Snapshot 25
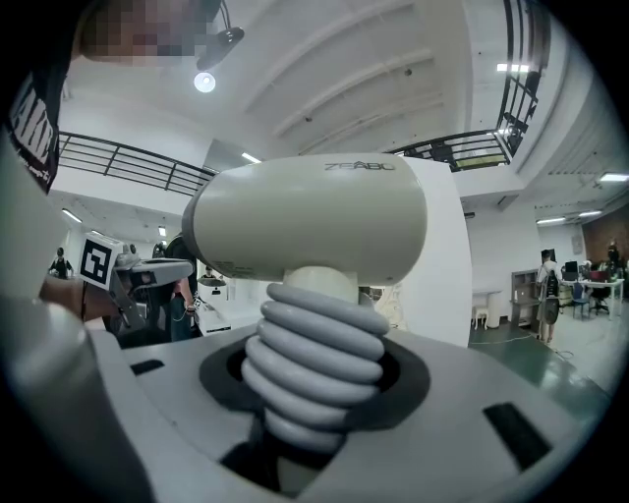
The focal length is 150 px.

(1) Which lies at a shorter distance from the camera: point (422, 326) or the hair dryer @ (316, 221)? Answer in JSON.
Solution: {"value": "hair dryer @ (316, 221)"}
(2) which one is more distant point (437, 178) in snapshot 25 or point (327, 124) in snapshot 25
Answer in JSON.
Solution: {"value": "point (327, 124) in snapshot 25"}
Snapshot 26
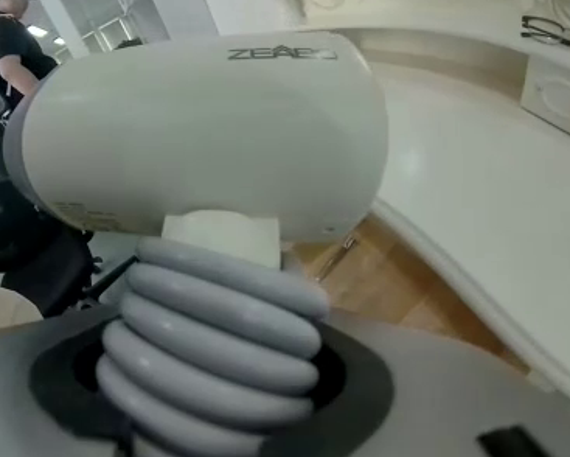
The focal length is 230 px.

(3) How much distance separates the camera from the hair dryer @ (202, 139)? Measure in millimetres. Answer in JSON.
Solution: {"value_mm": 69}
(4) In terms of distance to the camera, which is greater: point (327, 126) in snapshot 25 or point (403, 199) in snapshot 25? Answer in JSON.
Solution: {"value": "point (327, 126) in snapshot 25"}
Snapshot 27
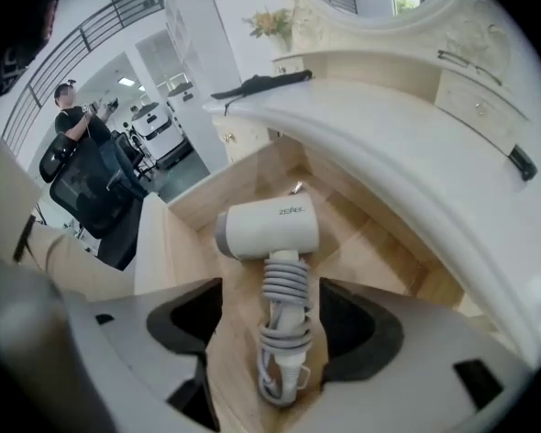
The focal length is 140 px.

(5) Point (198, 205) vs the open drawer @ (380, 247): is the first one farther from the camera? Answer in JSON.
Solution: {"value": true}
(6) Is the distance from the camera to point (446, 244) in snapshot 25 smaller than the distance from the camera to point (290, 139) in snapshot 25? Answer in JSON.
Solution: {"value": true}
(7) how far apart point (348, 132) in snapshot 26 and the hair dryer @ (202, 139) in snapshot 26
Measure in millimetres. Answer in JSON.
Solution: {"value_mm": 49}
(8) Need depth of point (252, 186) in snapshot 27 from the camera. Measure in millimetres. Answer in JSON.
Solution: {"value_mm": 242}
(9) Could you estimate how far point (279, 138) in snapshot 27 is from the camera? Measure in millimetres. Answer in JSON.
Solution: {"value_mm": 212}
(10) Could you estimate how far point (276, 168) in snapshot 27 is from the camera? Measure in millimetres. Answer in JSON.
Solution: {"value_mm": 245}
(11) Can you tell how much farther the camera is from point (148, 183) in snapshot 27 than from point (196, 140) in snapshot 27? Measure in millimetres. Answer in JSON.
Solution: {"value_mm": 1108}
